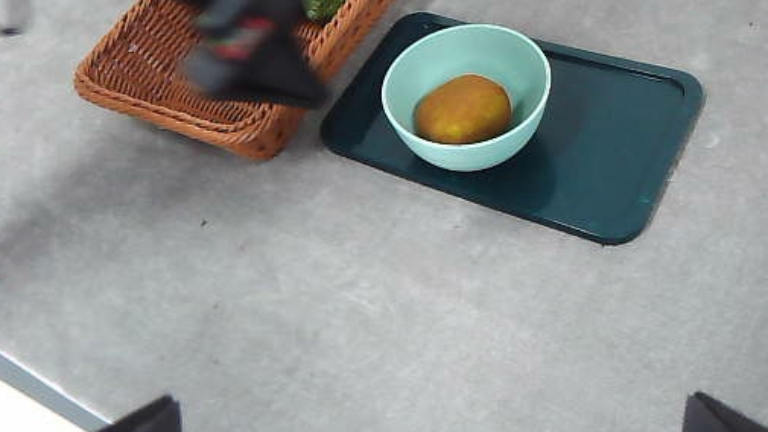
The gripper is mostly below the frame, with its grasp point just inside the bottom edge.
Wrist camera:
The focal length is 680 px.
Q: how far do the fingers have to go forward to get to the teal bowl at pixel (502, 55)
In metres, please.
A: roughly 0.430 metres
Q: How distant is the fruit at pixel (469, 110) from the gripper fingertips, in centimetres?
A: roughly 38.6 centimetres
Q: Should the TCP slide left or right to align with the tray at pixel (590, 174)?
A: right
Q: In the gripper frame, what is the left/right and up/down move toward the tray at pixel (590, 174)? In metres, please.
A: right: 0.114 metres / down: 0.054 metres
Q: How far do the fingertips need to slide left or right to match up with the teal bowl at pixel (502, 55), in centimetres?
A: right: 5.3 centimetres
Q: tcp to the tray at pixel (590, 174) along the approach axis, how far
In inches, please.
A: roughly 14.8 inches
